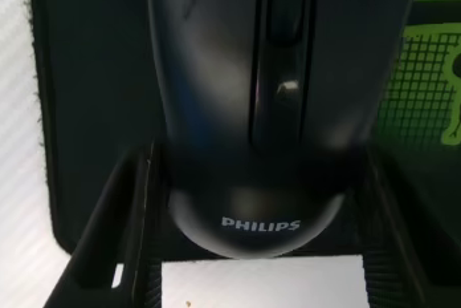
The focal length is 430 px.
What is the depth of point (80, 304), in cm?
7.6
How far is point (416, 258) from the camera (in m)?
0.082
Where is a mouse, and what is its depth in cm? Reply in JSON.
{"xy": [277, 4], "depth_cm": 8.5}
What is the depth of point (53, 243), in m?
0.172
